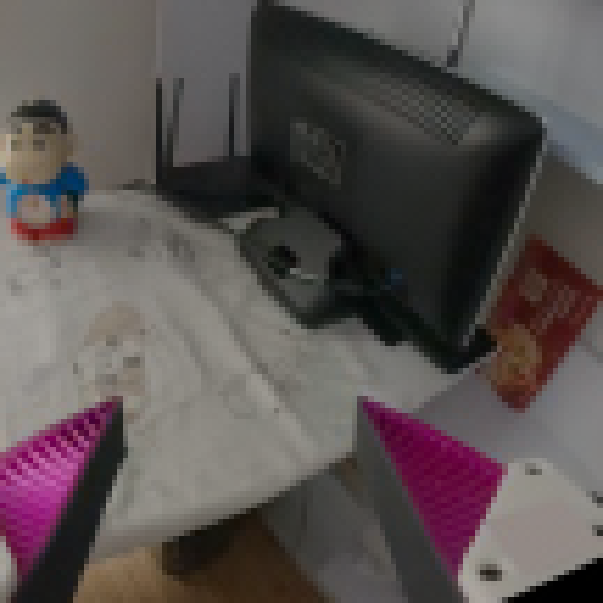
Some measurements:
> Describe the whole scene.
A pale, wrinkled covering with faint printed designs lies over a table, with a black monitor facing away and a dark device with upright antennas near the wall. A figurine with black hair and a blue top stands on the left, and a red printed item is on the right behind the monitor. Two pink and dark gripper fingers reach in from the bottom, and a brown floor shows below the table.
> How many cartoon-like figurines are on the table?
There is one figurine on the table.
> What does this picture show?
It shows a gripper with pink ridged fingers in front of a pale table that holds a black monitor seen from behind, a dark device with antennas and a cartoon-like figurine.
> Give the depth of the white desk @ (153,382) relative to the camera.
Approx. 577 mm.
> Give me the range from the camera to the black monitor @ (393,175).
Approx. 554 mm.
> Is the wooden floor @ (226,594) further back in the scene than the point at (114,332)? Return a boolean.
True
